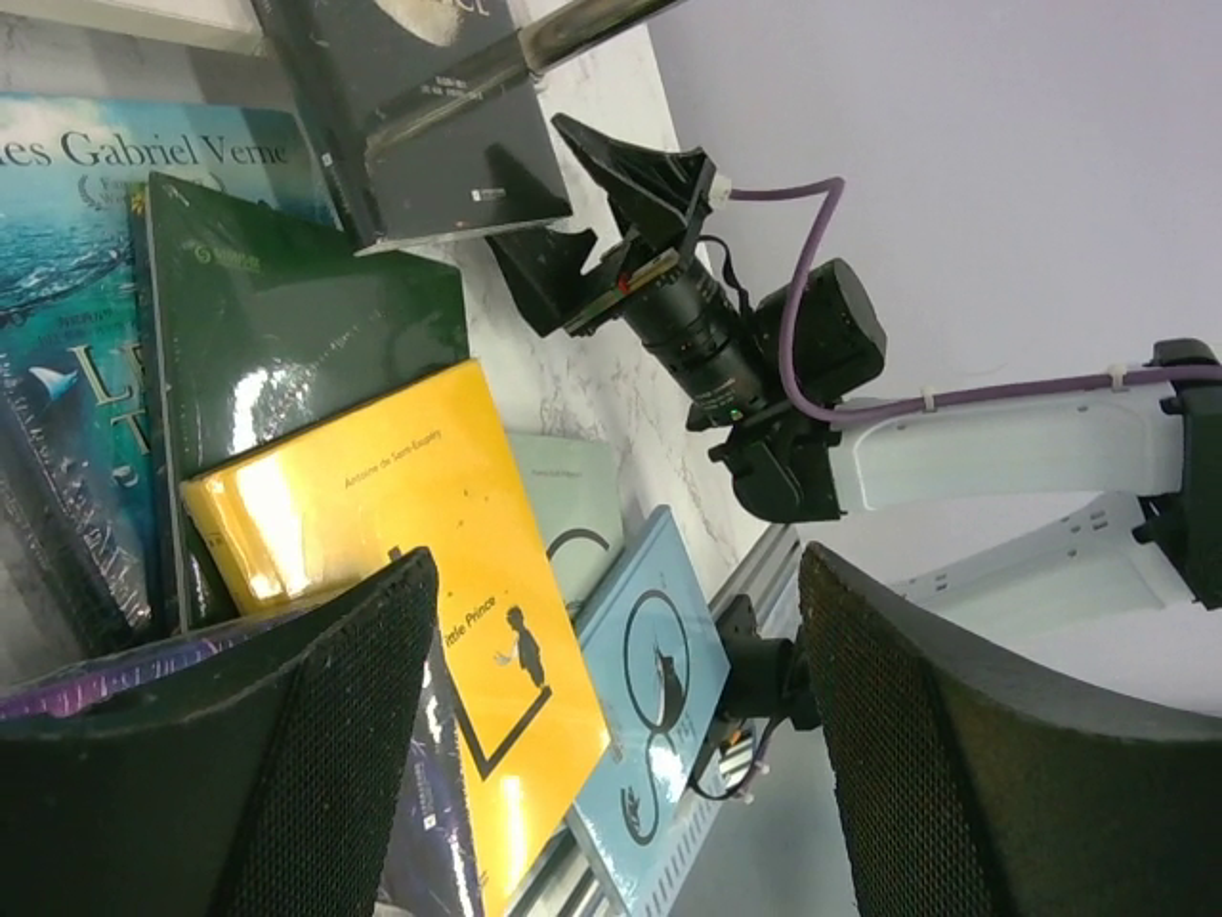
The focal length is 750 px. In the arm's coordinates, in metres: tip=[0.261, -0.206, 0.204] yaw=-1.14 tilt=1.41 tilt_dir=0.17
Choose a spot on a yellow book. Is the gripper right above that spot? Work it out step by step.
Yellow book: pixel (302, 516)
Spot straight below the gripper: (176, 630)
Error right in the image ≈ 0.023 m
Error up in the image ≈ 0.040 m
Image right, in the arm's axes = (cos(yaw), sin(yaw)) = (cos(-1.14), sin(-1.14)) = (0.418, -0.909)
Image up, in the arm's axes = (-sin(yaw), cos(yaw)) = (0.909, 0.418)
Move = error right * image right + error up * image up = 0.023 * (0.418, -0.909) + 0.040 * (0.909, 0.418) = (0.046, -0.004) m
Target = tip + move = (0.261, -0.206) + (0.046, -0.004) = (0.307, -0.210) m
Length of the move = sqrt(0.046^2 + (-0.004)^2) = 0.046 m
Lined up (within 0.02 m)? 0.046 >= 0.02, so no
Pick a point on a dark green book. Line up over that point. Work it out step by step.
Dark green book: pixel (273, 329)
Spot straight below the gripper: (176, 630)
Error right in the image ≈ 0.005 m
Error up in the image ≈ 0.108 m
Image right, in the arm's axes = (cos(yaw), sin(yaw)) = (cos(-1.14), sin(-1.14)) = (0.418, -0.909)
Image up, in the arm's axes = (-sin(yaw), cos(yaw)) = (0.909, 0.418)
Move = error right * image right + error up * image up = 0.005 * (0.418, -0.909) + 0.108 * (0.909, 0.418) = (0.100, 0.041) m
Target = tip + move = (0.261, -0.206) + (0.100, 0.041) = (0.361, -0.165) m
Length of the move = sqrt(0.100^2 + 0.041^2) = 0.108 m
Lined up already (within 0.02 m)? 0.108 >= 0.02, so no
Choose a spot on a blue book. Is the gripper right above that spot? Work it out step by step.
Blue book: pixel (652, 644)
Spot straight below the gripper: (176, 630)
Error right in the image ≈ 0.305 m
Error up in the image ≈ 0.035 m
Image right, in the arm's axes = (cos(yaw), sin(yaw)) = (cos(-1.14), sin(-1.14)) = (0.418, -0.909)
Image up, in the arm's axes = (-sin(yaw), cos(yaw)) = (0.909, 0.418)
Move = error right * image right + error up * image up = 0.305 * (0.418, -0.909) + 0.035 * (0.909, 0.418) = (0.159, -0.263) m
Target = tip + move = (0.261, -0.206) + (0.159, -0.263) = (0.420, -0.469) m
Length of the move = sqrt(0.159^2 + (-0.263)^2) = 0.307 m
Lined up (within 0.02 m)? 0.307 >= 0.02, so no
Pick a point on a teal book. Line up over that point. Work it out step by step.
Teal book: pixel (73, 153)
Spot straight below the gripper: (176, 630)
Error right in the image ≈ -0.064 m
Error up in the image ≈ 0.141 m
Image right, in the arm's axes = (cos(yaw), sin(yaw)) = (cos(-1.14), sin(-1.14)) = (0.418, -0.909)
Image up, in the arm's axes = (-sin(yaw), cos(yaw)) = (0.909, 0.418)
Move = error right * image right + error up * image up = -0.064 * (0.418, -0.909) + 0.141 * (0.909, 0.418) = (0.101, 0.117) m
Target = tip + move = (0.261, -0.206) + (0.101, 0.117) = (0.362, -0.089) m
Length of the move = sqrt(0.101^2 + 0.117^2) = 0.155 m
Lined up already (within 0.02 m)? 0.155 >= 0.02, so no
